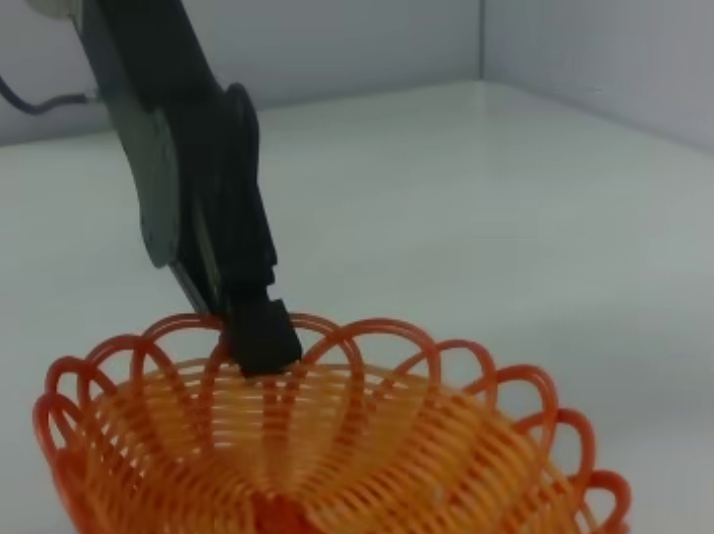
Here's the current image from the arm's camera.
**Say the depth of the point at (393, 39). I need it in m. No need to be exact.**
Around 0.92 metres.

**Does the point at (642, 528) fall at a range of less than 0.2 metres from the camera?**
No

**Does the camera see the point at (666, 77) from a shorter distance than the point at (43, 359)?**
No

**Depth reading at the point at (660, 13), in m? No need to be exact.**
Somewhere near 0.76 metres.

